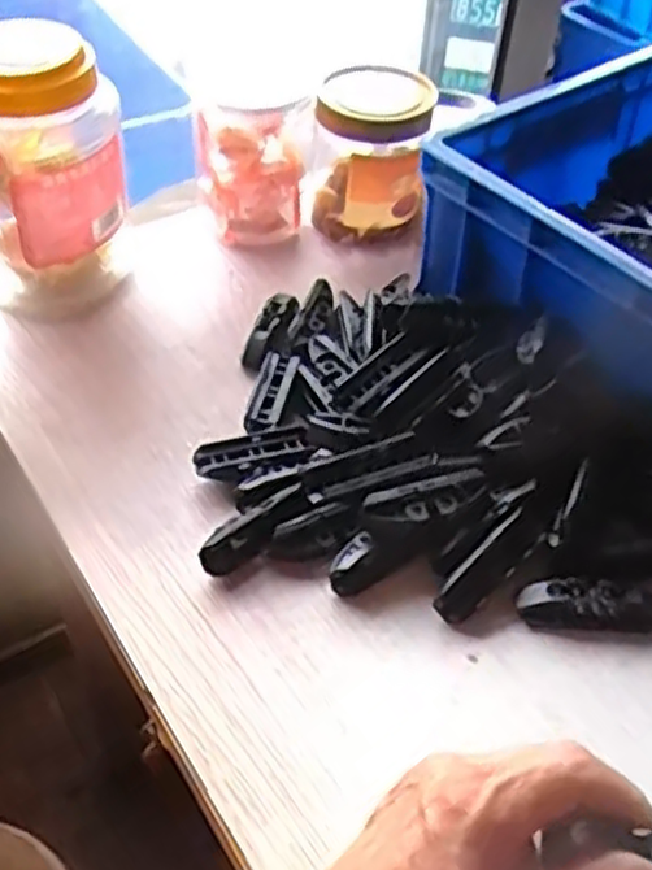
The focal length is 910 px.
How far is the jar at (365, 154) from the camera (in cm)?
67.5
